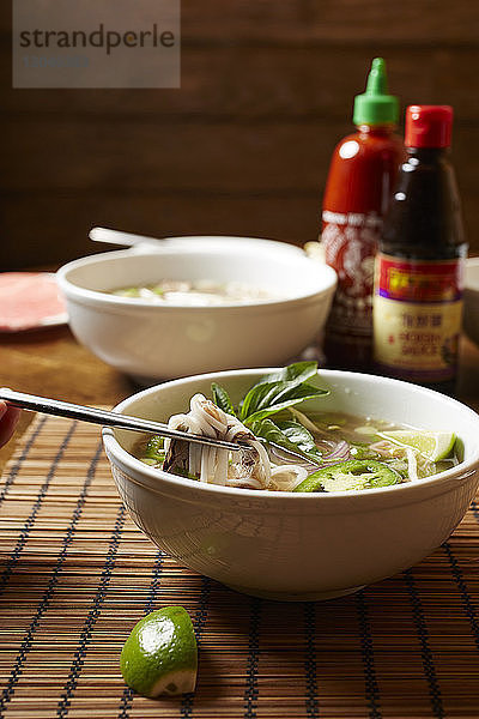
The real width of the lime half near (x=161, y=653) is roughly 3.4 centimeters.
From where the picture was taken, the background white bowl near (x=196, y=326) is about 89.8 centimeters away.
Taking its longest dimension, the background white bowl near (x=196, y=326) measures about 17.7 centimeters.
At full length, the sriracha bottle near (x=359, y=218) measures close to 21.9 centimeters.
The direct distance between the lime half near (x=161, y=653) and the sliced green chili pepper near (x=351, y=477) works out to 13.8 centimeters.
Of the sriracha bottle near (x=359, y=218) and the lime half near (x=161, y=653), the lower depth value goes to the lime half.
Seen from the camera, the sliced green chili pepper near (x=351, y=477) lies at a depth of 68.3 centimeters.
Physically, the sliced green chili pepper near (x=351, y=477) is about 5.2 centimeters in length.
